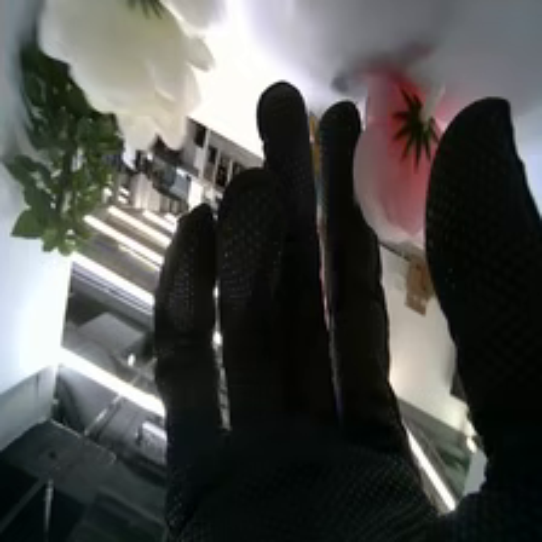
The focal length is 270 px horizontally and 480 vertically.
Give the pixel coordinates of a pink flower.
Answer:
(390, 163)

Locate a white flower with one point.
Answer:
(122,66)

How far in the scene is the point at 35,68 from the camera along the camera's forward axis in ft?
7.470

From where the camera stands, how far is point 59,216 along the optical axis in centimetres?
256.0
